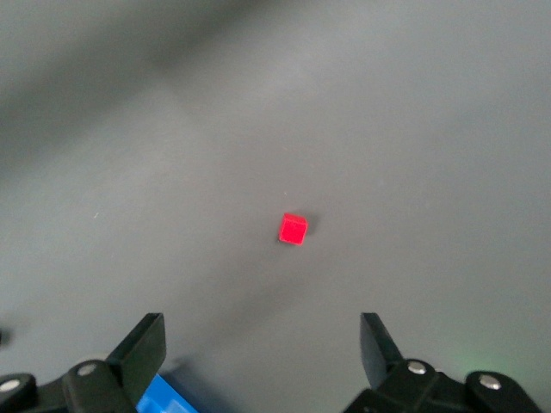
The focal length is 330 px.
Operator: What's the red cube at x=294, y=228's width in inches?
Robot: ~1.6 inches.
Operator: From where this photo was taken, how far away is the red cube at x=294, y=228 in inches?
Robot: ~20.3 inches.
